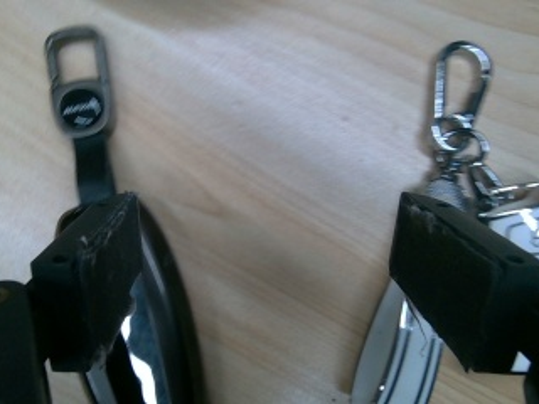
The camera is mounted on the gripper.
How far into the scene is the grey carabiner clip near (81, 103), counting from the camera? 5.1 in
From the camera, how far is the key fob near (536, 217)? 4.9 in
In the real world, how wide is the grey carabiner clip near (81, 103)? 0.8 in
